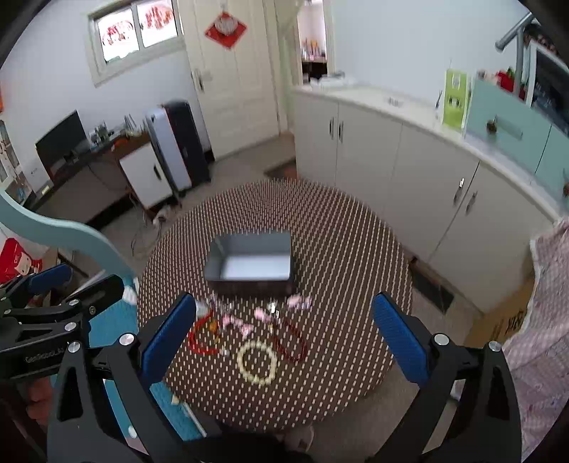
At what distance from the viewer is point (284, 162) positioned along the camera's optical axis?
2.08 metres

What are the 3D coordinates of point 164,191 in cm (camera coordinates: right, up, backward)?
(-94.2, 32.9, -151.0)

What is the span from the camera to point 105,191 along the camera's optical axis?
1633mm

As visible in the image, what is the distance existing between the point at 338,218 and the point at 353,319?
0.731ft

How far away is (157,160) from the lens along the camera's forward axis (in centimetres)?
131.7

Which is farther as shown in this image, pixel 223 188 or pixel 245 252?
pixel 223 188

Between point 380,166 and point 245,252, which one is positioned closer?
point 245,252

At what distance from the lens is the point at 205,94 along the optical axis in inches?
66.77

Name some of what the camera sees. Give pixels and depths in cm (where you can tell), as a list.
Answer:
- grey open box (250, 263): 40.3 cm
- round polka-dot table (349, 249): 41.1 cm
- white bead bracelet (256, 362)
- dark red bead bracelet (293, 339)
- pink checked cloth (548, 303)
- red cord bracelet (199, 339)

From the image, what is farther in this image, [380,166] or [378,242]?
[380,166]

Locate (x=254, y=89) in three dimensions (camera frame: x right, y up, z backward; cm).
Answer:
(-32.4, 152.6, -195.2)

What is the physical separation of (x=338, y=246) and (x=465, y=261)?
835 mm

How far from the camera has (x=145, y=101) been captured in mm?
1413

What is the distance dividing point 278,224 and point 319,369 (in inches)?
11.84

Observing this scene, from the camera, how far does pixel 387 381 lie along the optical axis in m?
0.69

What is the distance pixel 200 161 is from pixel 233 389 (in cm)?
182.9

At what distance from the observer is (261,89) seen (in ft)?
6.57

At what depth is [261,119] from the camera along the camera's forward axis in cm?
224.7
